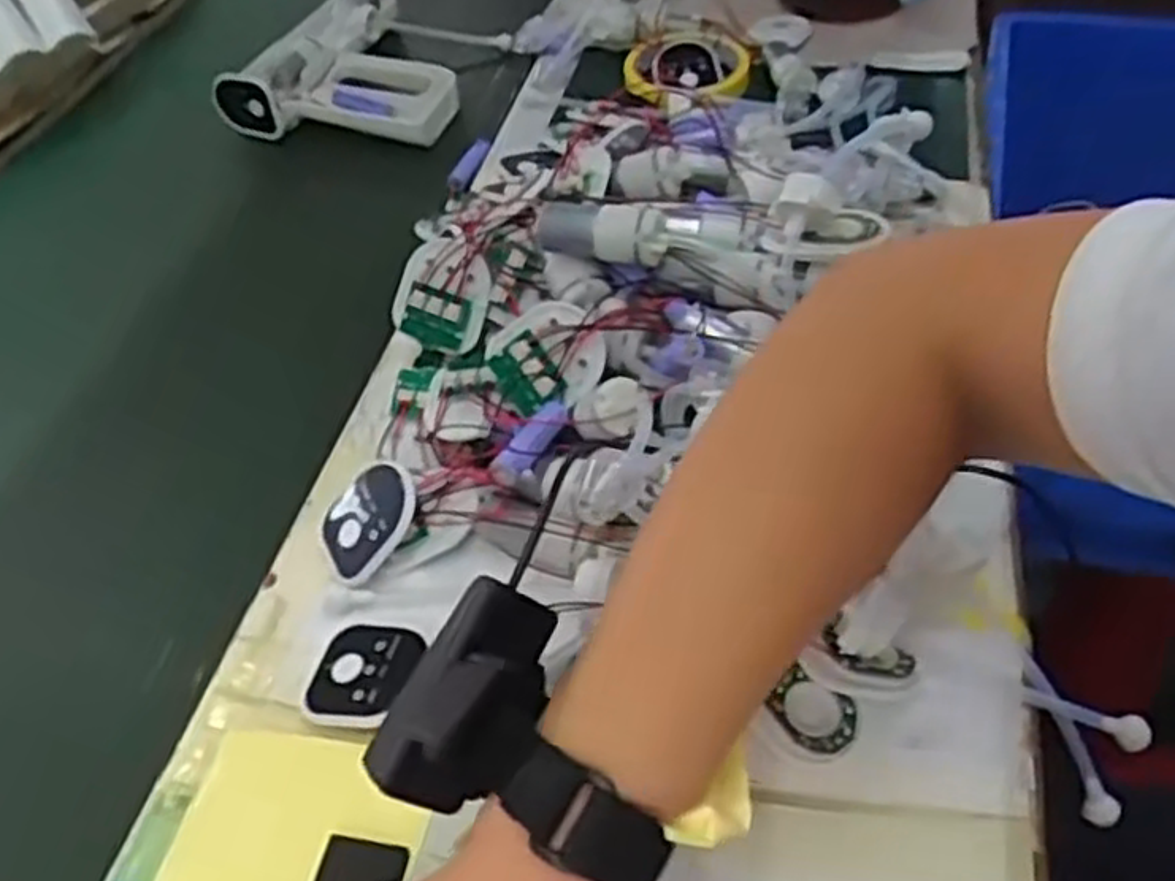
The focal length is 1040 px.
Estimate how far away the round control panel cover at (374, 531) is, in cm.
49.0
